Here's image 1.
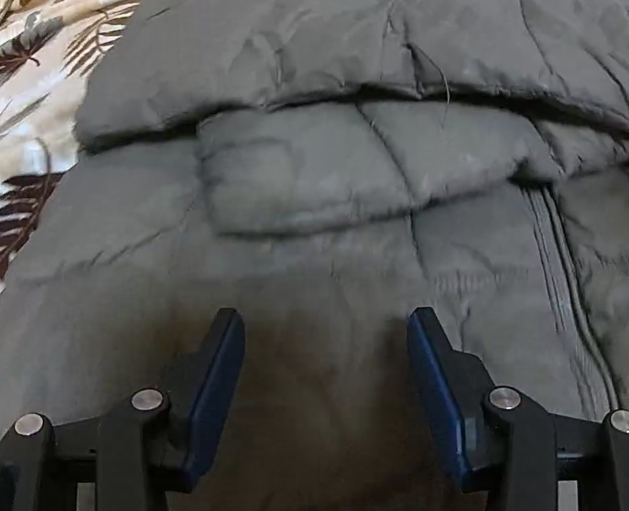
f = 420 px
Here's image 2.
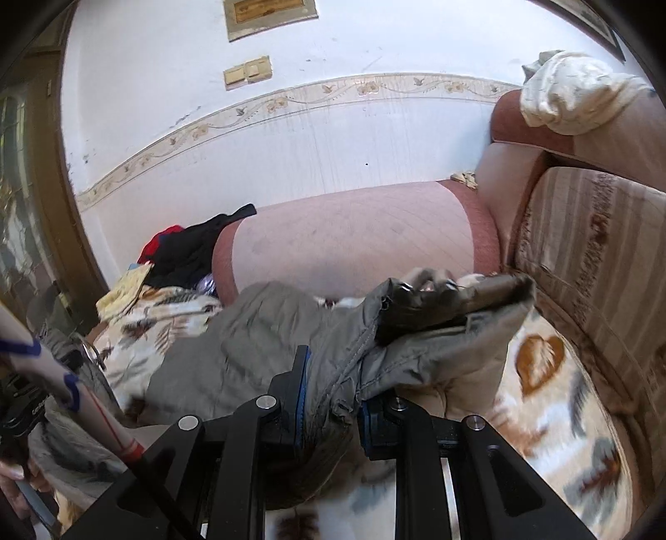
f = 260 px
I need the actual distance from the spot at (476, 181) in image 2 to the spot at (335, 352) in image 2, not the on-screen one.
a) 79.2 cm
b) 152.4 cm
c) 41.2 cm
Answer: a)
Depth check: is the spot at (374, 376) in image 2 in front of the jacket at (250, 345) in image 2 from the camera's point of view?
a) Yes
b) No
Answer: a)
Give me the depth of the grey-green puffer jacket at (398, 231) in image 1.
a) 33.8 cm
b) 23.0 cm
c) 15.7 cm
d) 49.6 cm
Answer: c)
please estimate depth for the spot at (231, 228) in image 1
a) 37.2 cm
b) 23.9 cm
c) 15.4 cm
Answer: c)
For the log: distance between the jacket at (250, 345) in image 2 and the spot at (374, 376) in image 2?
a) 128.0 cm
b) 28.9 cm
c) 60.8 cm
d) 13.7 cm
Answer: b)
